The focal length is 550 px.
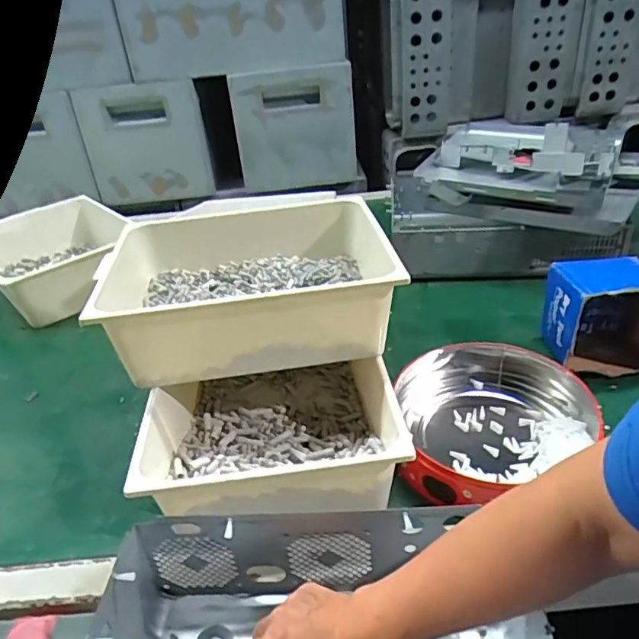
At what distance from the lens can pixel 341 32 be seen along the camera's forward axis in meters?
1.101

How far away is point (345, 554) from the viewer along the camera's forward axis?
496 mm

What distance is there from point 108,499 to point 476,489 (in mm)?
418

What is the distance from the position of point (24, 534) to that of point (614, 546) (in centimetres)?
59.0

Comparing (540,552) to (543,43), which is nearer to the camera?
(540,552)

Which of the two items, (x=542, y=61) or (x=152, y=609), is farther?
(x=542, y=61)

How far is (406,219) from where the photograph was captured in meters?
1.176

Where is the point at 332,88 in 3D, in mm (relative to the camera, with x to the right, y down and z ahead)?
(27, -493, 1166)

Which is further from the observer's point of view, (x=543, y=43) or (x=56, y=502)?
(x=543, y=43)

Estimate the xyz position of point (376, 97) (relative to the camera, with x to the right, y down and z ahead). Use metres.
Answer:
(0.147, -0.572, 1.413)

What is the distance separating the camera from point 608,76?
1375 mm

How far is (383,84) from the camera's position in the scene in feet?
4.360

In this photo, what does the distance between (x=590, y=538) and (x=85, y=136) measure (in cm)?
127.1

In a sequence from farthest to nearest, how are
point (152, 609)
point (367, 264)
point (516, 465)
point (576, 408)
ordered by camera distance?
point (367, 264)
point (576, 408)
point (516, 465)
point (152, 609)

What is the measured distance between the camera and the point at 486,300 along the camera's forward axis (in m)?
0.949

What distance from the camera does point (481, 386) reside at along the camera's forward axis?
758 mm

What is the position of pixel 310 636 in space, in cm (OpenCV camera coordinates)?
(-0.6, 23.5, 40.5)

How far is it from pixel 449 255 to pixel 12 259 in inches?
34.11

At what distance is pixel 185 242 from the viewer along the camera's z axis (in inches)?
30.56

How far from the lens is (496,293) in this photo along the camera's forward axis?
969mm

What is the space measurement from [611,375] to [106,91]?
3.709 feet

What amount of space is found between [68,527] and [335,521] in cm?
33.2

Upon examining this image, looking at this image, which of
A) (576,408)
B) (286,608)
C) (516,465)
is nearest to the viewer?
(286,608)
